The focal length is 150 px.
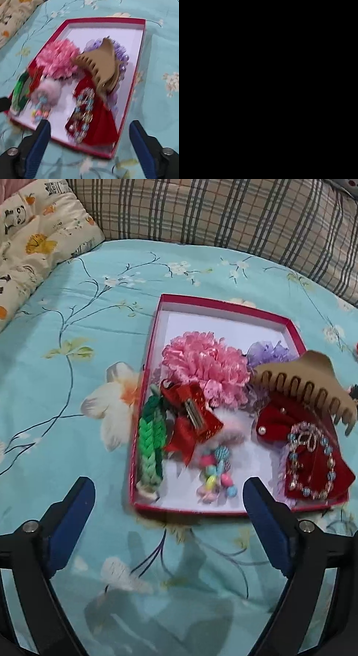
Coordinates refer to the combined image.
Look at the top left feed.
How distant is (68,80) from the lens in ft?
0.922

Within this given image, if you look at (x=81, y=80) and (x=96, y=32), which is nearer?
(x=81, y=80)

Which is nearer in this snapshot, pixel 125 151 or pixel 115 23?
pixel 125 151

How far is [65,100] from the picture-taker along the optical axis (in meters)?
0.257

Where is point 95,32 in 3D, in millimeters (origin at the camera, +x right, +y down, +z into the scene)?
(15, -138, 346)

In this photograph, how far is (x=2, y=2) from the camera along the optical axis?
459mm

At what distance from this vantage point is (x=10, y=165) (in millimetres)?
62

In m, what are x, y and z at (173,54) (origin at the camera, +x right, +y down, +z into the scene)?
(0.165, -0.067, 0.254)

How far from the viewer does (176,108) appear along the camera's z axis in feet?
0.648

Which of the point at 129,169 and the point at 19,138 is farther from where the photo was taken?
the point at 19,138

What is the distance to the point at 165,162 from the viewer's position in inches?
2.68

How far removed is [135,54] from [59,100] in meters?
0.168

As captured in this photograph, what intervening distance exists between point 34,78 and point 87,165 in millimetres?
169

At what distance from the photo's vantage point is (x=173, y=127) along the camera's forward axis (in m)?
0.184

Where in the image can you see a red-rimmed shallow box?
[132,72]

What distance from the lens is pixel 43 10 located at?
493 millimetres

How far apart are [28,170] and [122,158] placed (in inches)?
5.62

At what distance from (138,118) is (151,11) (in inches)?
11.01
